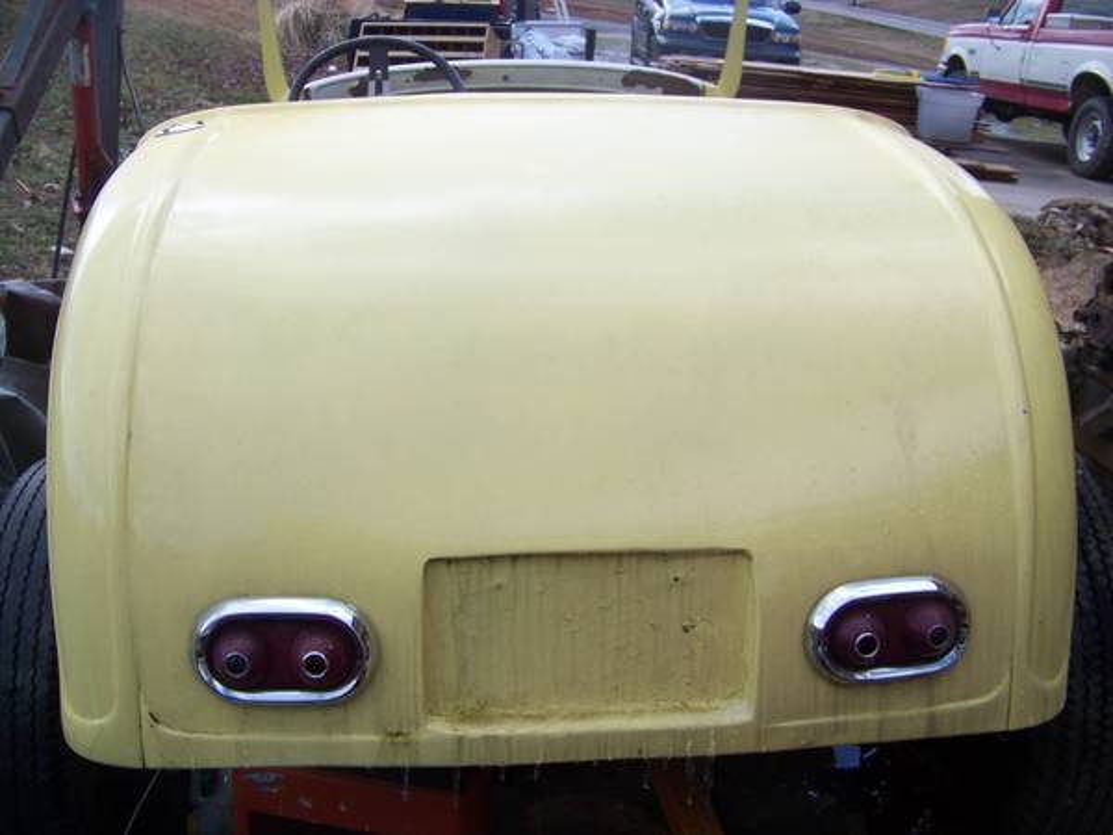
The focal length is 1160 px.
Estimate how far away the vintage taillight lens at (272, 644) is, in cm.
120.5
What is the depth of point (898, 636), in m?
1.225
